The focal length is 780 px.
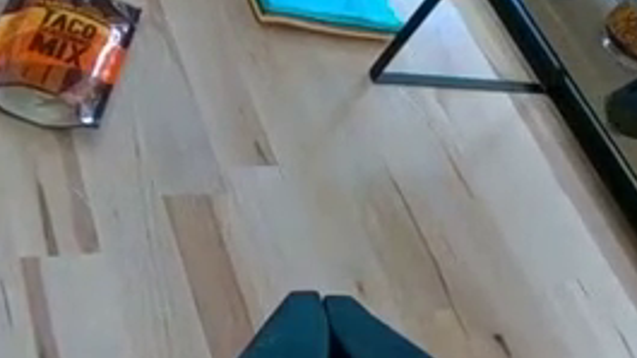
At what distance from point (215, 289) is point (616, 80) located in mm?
257

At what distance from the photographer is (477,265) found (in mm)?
539

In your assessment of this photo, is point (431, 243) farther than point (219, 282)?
Yes

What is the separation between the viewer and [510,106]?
0.68 meters

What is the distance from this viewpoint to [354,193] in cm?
52.3

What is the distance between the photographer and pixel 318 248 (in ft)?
1.57

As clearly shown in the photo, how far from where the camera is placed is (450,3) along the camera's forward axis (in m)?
0.74

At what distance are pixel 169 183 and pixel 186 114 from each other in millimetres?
59

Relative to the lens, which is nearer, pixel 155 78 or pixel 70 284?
pixel 70 284

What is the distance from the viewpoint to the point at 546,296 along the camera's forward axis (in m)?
0.55

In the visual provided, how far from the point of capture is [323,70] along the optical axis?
58.5 cm

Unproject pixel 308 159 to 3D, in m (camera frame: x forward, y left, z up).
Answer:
(0.520, 0.008, 0.013)

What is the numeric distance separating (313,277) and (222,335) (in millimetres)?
76

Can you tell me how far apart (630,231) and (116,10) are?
439 mm

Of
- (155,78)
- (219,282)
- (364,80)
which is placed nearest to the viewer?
(219,282)

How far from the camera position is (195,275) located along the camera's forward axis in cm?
42.1

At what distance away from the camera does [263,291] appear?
43.7 centimetres

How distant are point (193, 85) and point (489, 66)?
30.4cm

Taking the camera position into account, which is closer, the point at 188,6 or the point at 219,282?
the point at 219,282

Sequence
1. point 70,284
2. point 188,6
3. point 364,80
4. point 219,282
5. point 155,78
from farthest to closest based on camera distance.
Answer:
point 364,80 > point 188,6 > point 155,78 > point 219,282 > point 70,284

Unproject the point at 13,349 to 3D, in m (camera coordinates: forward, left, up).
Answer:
(0.346, 0.141, -0.079)

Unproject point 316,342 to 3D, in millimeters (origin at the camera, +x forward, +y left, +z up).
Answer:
(87, 1, -18)
